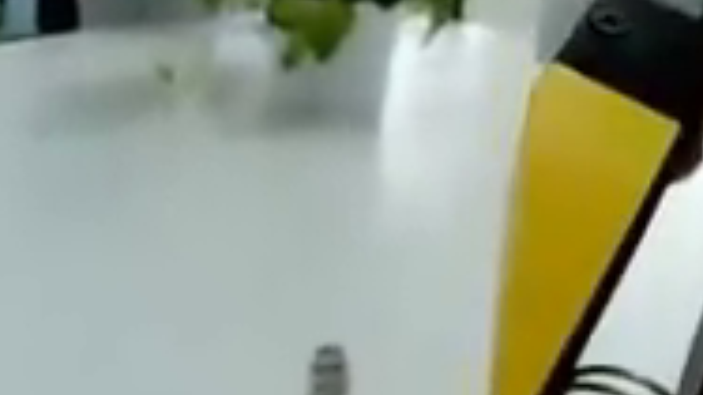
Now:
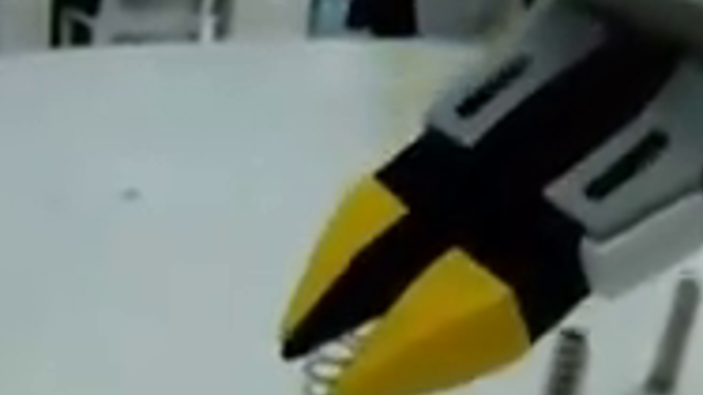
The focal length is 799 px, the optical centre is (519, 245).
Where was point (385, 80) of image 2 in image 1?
[30, 89]
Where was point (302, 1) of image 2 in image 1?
out of view
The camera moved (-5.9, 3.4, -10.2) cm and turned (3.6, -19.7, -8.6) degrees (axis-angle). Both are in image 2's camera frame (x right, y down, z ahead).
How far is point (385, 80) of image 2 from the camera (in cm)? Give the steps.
In image 1: (30, 89)
Lens distortion: too large to triangulate
Estimated depth ≈ 104.4 cm
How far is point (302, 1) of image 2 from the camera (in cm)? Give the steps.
In image 1: out of view, so can't triangulate
Estimated depth ≈ 326.9 cm
